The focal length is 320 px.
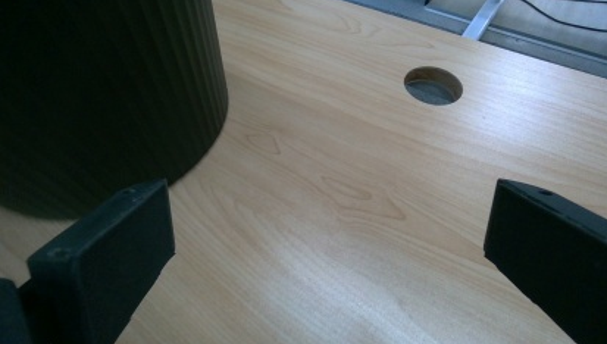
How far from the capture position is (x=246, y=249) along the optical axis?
198 mm

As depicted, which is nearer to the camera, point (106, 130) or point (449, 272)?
point (106, 130)

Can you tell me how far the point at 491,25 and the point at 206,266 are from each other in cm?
165.1

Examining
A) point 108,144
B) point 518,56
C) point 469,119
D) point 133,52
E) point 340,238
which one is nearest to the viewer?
point 133,52

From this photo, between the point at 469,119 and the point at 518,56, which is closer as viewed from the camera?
the point at 469,119

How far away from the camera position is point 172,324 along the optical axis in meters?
0.175

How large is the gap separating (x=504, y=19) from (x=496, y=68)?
146.2 centimetres

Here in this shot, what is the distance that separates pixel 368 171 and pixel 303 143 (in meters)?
0.053

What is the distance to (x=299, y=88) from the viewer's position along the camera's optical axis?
27.7 centimetres

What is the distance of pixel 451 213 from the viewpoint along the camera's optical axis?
210 mm

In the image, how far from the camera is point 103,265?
0.058 meters

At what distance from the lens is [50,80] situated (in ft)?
0.443

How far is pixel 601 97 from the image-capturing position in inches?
10.51

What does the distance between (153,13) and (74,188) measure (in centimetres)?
11.1

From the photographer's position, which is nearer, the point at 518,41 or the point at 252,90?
the point at 252,90

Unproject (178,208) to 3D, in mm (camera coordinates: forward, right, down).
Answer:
(214, -84, 24)

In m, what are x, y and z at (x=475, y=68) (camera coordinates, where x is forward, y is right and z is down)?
(0.290, 0.156, -0.094)

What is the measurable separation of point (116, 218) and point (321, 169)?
0.175 m

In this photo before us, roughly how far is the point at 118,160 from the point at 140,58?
0.203 feet

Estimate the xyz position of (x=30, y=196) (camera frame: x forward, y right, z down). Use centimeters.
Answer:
(18.5, -16.1, 1.4)

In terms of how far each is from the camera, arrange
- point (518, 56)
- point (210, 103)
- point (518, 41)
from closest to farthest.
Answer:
point (210, 103)
point (518, 56)
point (518, 41)

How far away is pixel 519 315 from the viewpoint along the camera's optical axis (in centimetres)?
17.6

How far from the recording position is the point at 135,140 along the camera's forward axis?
17.9 cm
